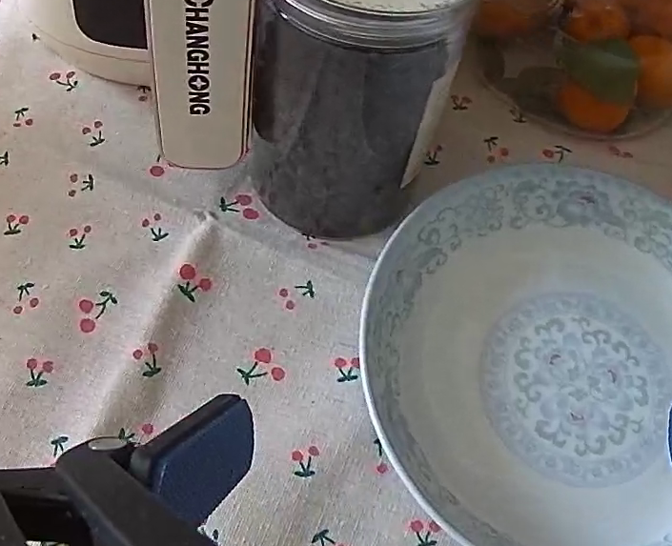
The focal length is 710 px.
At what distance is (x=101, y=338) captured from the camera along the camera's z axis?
0.735 ft

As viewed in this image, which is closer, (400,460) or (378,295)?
(400,460)

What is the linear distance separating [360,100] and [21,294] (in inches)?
5.16

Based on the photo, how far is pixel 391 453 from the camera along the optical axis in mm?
199

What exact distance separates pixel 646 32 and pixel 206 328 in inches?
8.45

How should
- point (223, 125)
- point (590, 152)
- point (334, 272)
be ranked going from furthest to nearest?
point (590, 152), point (334, 272), point (223, 125)

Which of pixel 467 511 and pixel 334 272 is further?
pixel 334 272

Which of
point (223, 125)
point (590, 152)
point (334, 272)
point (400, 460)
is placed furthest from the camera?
point (590, 152)

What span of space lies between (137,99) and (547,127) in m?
0.178

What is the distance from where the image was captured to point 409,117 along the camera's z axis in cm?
21.2

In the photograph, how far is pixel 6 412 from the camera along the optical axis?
0.674 ft

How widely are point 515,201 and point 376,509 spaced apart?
124 millimetres

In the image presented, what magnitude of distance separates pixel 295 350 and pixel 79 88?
0.482ft

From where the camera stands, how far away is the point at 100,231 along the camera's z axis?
24.5 centimetres

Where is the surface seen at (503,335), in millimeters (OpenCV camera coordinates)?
(58, 22, 243)

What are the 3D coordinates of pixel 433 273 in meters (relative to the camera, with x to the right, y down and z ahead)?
(0.034, 0.000, 0.248)

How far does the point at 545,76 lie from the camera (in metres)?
0.289

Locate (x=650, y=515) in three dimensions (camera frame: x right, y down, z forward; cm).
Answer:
(10.0, 8.2, 20.9)

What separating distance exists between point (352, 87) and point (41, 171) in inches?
5.18

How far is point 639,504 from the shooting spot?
0.695 ft

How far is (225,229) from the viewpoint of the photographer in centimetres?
24.9

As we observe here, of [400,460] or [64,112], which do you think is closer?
[400,460]

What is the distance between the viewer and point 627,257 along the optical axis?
0.867 ft
